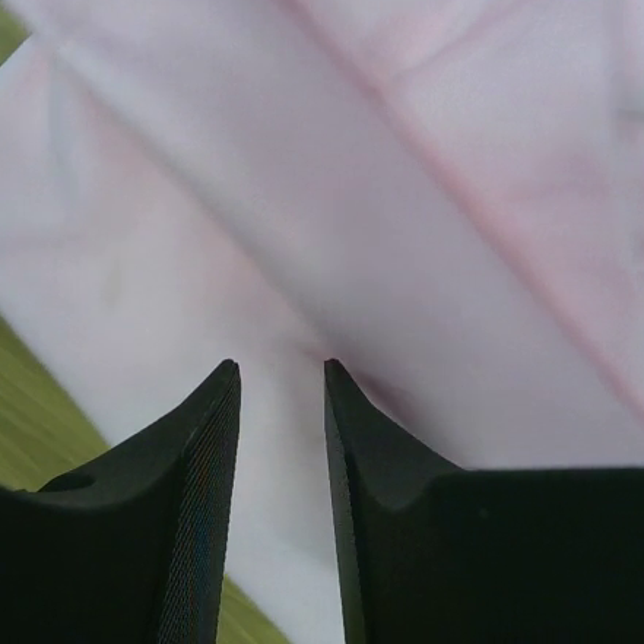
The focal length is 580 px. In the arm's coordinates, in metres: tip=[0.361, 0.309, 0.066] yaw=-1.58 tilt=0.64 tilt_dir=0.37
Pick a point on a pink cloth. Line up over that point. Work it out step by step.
Pink cloth: at (462, 170)
Where the gripper would land: (319, 321)
Error right in the image ≈ 0.042 m
Error up in the image ≈ 0.048 m
Image right, in the arm's axes = (cos(yaw), sin(yaw)) = (cos(-1.58), sin(-1.58)) = (-0.009, -1.000)
Image up, in the arm's axes = (-sin(yaw), cos(yaw)) = (1.000, -0.009)
Move = error right × image right + error up × image up = 0.042 × (-0.009, -1.000) + 0.048 × (1.000, -0.009) = (0.048, -0.042) m
Target = tip + move = (0.361, 0.309) + (0.048, -0.042) = (0.409, 0.267) m
Length of the move = √(0.048² + (-0.042)²) = 0.064 m
Lined up to begin with (within 0.02 m)? 0.064 ≥ 0.02, so no
